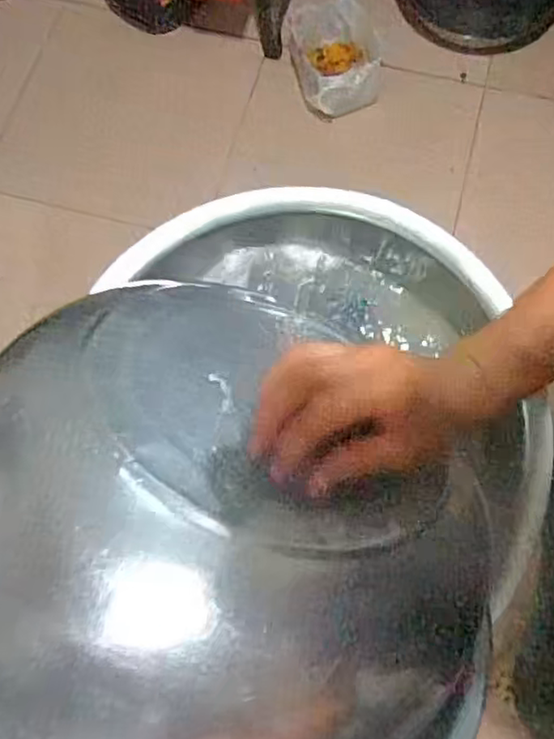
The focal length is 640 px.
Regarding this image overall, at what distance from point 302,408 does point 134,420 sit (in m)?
0.099

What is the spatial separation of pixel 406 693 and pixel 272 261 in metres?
0.427

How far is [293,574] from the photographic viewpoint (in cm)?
36.1

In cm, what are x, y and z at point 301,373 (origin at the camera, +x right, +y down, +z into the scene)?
(1.7, -0.1, 37.3)

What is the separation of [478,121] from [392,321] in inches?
43.45

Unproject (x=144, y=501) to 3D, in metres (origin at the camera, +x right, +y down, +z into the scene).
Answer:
(-0.065, 0.064, 0.360)

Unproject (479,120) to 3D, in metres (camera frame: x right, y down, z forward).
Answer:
(0.530, -0.652, 1.519)

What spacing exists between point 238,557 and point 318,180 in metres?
1.529

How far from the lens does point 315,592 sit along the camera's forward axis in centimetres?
37.0

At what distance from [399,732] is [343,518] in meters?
0.134

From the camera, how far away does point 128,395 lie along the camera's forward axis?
40.4cm

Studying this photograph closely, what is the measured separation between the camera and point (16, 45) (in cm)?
174.7

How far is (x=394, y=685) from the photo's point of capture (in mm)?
405

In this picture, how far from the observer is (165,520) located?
0.356 meters

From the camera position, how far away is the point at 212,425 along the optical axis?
1.313 feet

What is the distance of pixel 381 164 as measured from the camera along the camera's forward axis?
168.1cm

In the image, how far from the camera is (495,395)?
404mm

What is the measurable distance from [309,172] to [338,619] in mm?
1489
